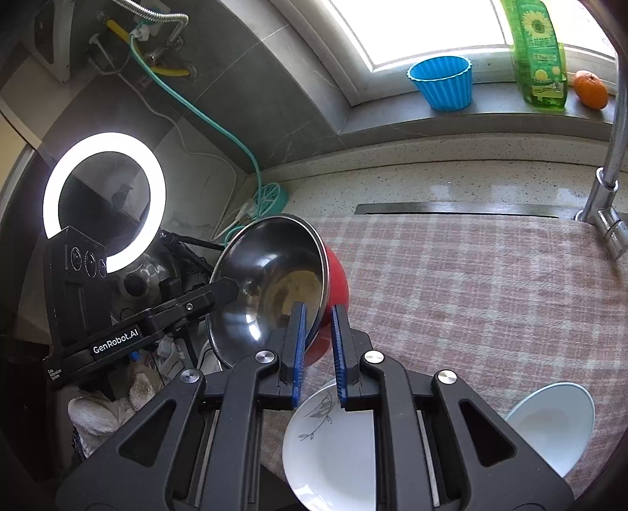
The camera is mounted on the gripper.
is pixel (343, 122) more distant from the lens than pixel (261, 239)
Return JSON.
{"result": true}
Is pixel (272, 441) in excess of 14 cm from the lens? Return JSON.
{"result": true}
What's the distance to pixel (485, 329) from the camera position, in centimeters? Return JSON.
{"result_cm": 19.6}
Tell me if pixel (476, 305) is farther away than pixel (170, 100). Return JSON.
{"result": false}
